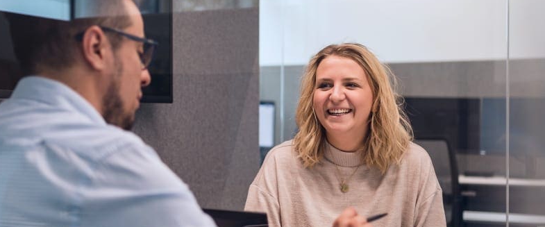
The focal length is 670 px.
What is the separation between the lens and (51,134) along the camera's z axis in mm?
822

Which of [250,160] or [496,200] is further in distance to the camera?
[496,200]

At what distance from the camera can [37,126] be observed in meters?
0.83

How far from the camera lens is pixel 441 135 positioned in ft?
9.97

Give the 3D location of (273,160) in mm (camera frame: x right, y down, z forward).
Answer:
(2, 65, 931)

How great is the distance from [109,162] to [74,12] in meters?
0.33

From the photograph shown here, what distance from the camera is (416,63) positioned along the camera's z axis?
301cm

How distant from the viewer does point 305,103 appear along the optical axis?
2.87ft

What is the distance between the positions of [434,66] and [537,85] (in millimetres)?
681

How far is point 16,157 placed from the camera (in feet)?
2.79

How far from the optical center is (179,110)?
1.10m

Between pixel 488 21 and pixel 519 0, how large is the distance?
0.61 ft

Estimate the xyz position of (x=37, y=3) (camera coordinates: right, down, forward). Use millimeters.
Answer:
(-380, -179, 1116)

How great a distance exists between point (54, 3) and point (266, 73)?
642 mm

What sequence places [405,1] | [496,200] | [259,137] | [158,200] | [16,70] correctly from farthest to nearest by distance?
1. [496,200]
2. [405,1]
3. [259,137]
4. [16,70]
5. [158,200]

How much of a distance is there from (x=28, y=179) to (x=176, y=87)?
13.2 inches

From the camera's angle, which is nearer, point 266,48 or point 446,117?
point 266,48

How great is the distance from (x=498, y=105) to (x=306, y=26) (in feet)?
4.68

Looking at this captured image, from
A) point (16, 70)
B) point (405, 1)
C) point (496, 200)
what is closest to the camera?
point (16, 70)

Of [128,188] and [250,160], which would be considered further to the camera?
[250,160]

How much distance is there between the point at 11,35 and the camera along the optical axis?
1117mm

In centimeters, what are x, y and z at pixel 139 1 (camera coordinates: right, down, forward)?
(-20, -17, 102)

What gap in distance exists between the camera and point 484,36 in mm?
2737
